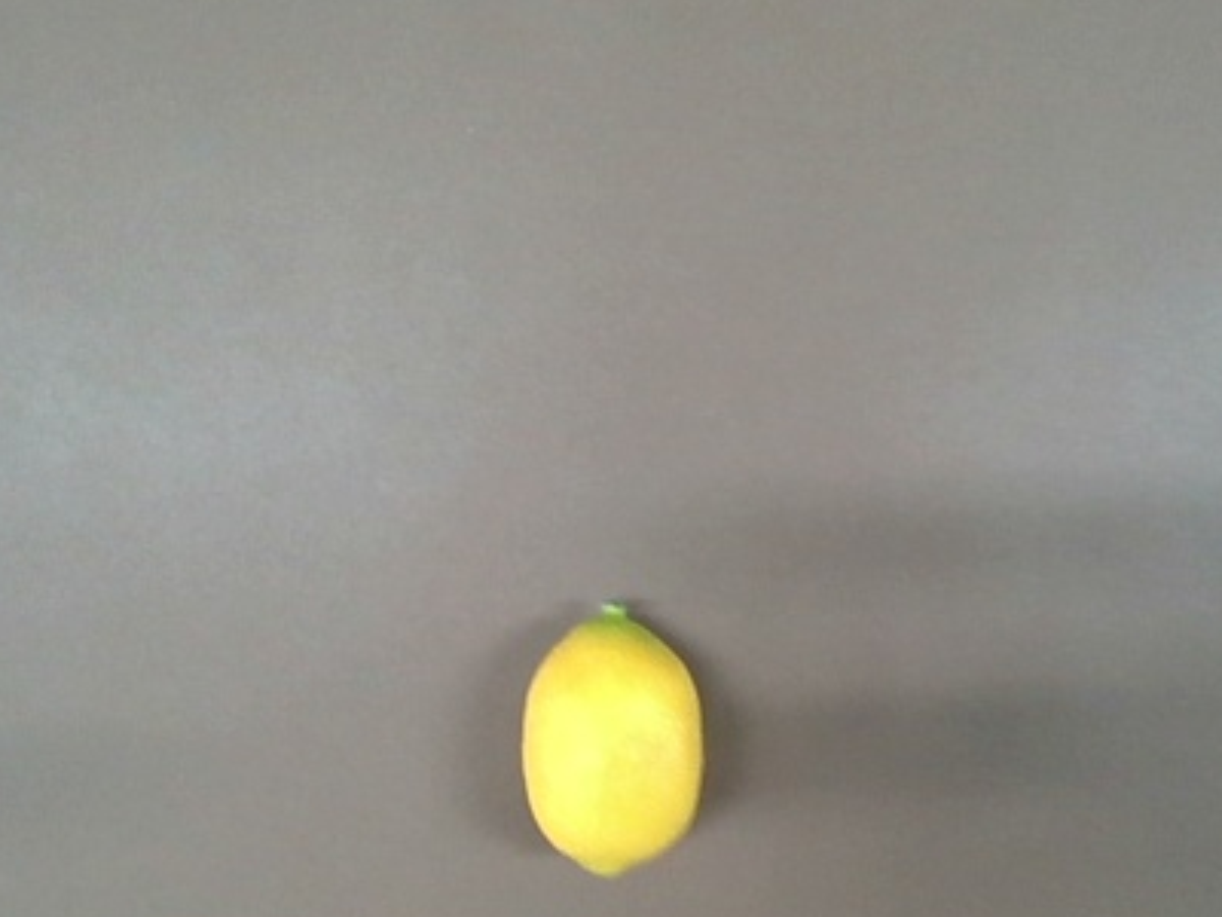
Query: Checking: how far is the lemon at (612,725) from my camera right now?
Result: 392 millimeters.
Query: For my lab report, what is the width of the lemon at (612,725)?
Result: Somewhere near 60 millimeters.
Query: What would the lemon at (612,725) measure tip to tip?
Result: Looks like 95 millimeters.
